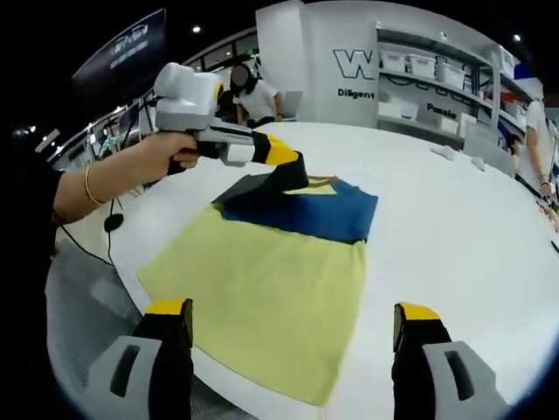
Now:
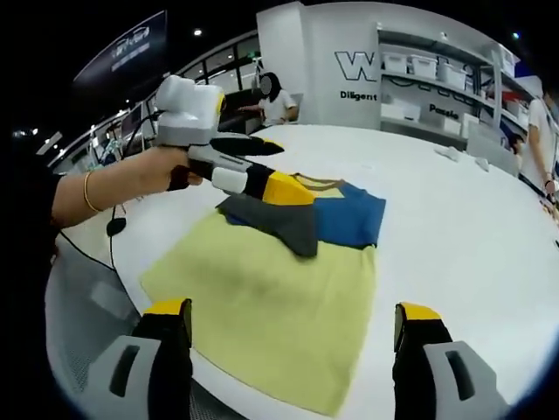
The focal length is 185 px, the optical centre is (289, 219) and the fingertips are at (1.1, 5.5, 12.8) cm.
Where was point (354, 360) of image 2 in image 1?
[343, 353]
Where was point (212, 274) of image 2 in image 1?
[209, 267]
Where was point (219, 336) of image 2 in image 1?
[215, 327]
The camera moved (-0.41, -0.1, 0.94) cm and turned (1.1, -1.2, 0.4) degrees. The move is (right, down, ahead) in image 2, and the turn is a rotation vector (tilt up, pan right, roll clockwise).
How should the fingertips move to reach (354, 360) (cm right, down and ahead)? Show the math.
In image 1: (343, 353)
Lens distortion: too large to triangulate
Estimated depth ≈ 14.9 cm
Right of the camera ≈ 7.0 cm
Down from the camera ≈ 15.3 cm
Offset = (right, down, depth) − fingertips = (7.0, 15.3, 14.9) − (1.1, 5.5, 12.8) = (5.9, 9.8, 2.1) cm
Between the fingers? no
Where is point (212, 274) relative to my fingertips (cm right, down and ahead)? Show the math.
In image 1: (209, 267)
Lens distortion: small
Corrected for the turn = (209, 267) rotated by (-1.1, 1.2, -0.4) degrees = (214, 271)
Disparity in y = 271 − 274 = -3 px, too small to triangulate
Estimated depth ≈ 26.4 cm
Right of the camera ≈ -12.1 cm
Down from the camera ≈ 8.6 cm
Offset = (right, down, depth) − fingertips = (-12.1, 8.6, 26.4) − (1.1, 5.5, 12.8) = (-13.2, 3.1, 13.6) cm
Between the fingers? no
